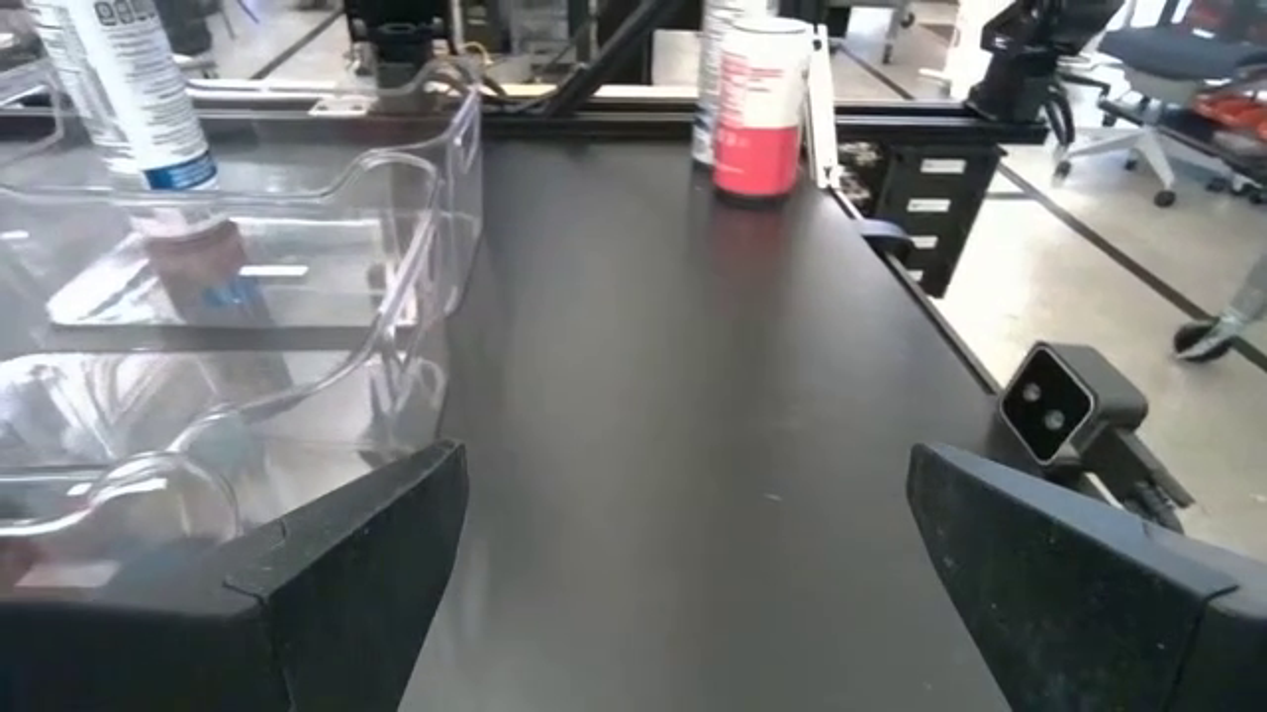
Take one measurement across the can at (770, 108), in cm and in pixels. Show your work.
Physical size ≈ 6.3 cm
Opposite edges: (720, 105), (803, 111)
Size in the image = sqrt((803 - 720)^2 + (111 - 105)^2) = 83 px
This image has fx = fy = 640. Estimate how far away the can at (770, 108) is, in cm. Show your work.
Distance from the camera = focal length * physical size / size in the image = 640 * 6.3 / 83 = 48.6 cm
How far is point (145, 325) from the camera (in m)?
0.358
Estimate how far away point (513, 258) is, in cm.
44.0
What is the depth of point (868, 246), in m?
0.471
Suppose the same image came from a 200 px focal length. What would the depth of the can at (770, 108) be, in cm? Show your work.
Distance from the camera = focal length * physical size / size in the image = 200 * 6.3 / 83 = 15.2 cm
